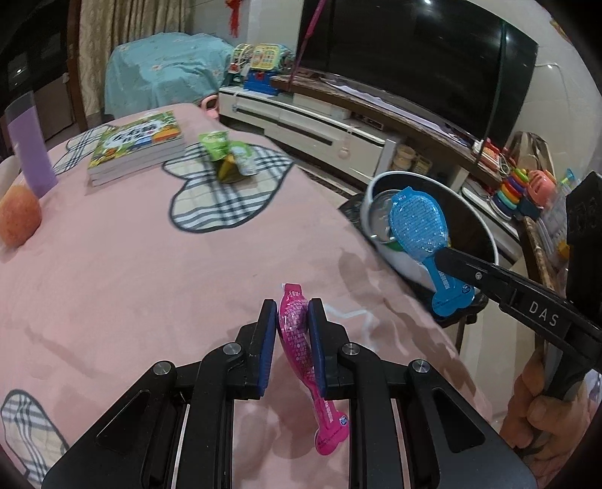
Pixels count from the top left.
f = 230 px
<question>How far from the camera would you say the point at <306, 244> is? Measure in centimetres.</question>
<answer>22.3</answer>
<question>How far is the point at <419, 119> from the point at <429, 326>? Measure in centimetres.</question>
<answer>104.2</answer>
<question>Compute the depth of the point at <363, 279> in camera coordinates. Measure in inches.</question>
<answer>8.0</answer>
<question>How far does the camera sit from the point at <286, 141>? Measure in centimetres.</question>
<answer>122.9</answer>
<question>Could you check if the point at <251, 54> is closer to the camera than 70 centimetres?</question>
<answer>no</answer>
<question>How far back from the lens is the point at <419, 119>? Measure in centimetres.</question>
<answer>82.8</answer>
